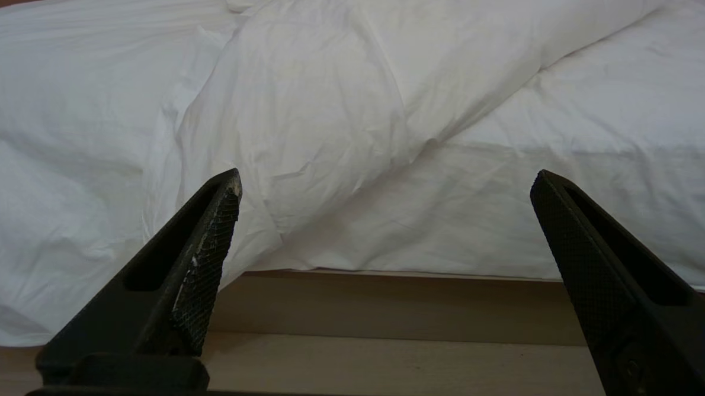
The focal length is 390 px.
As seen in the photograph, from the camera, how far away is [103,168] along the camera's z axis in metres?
0.454

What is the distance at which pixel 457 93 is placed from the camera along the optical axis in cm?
45.6

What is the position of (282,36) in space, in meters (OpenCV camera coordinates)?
(-0.080, -0.186, 0.445)

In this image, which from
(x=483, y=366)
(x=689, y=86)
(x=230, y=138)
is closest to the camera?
(x=230, y=138)

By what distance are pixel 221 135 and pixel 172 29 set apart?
35.5 centimetres

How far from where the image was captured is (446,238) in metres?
0.551

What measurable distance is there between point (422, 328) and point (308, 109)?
1.786ft

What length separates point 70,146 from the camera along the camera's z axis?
0.457 metres

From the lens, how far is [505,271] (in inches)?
22.61

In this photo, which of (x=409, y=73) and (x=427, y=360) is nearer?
(x=409, y=73)

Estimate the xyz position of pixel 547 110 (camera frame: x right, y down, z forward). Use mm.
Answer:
(257, -115, 508)

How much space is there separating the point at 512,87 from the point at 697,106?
25.5cm

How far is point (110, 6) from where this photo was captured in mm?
743

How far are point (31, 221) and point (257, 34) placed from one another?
1.161 feet

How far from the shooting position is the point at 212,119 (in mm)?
401

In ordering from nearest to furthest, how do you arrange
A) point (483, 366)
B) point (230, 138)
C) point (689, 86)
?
point (230, 138) < point (689, 86) < point (483, 366)

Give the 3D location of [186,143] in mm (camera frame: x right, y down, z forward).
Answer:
(-174, -57, 408)

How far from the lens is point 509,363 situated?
77.7 centimetres

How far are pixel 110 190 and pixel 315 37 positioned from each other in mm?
304

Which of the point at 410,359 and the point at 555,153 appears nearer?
the point at 555,153

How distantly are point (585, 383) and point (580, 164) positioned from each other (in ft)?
1.664

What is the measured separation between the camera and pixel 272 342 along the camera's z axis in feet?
2.679

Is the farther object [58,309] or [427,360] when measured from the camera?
[427,360]
